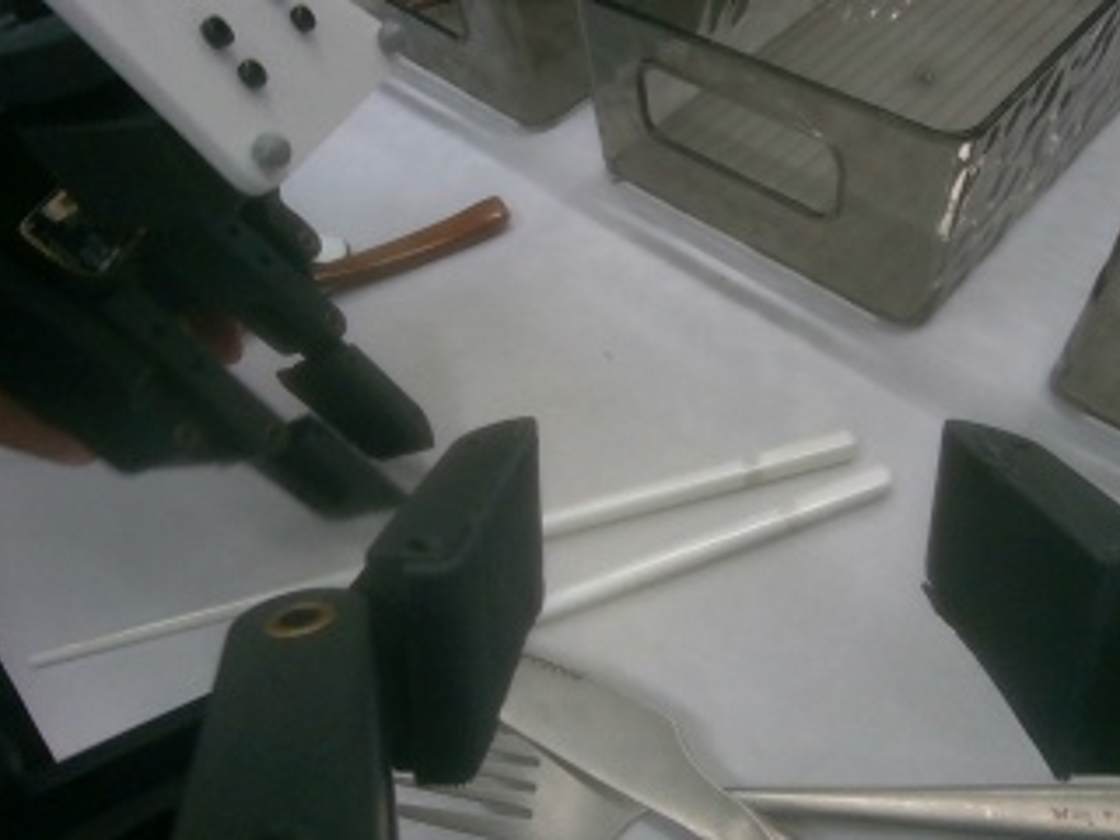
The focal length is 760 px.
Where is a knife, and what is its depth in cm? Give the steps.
Position in the image: (589, 726)
Endpoints: (626, 793), (667, 719)
Size in the image = sqrt((667 - 626)**2 + (793 - 719)**2) = 85 px
Actual size ~ 1.9 cm
Distance = focal length * actual size / size in the image = 760 * 1.9 / 85 = 17.0 cm
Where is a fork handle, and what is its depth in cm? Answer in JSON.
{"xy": [1086, 799], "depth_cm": 17.2}
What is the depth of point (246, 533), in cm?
23.5
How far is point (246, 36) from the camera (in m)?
0.127
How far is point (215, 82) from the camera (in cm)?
12.3
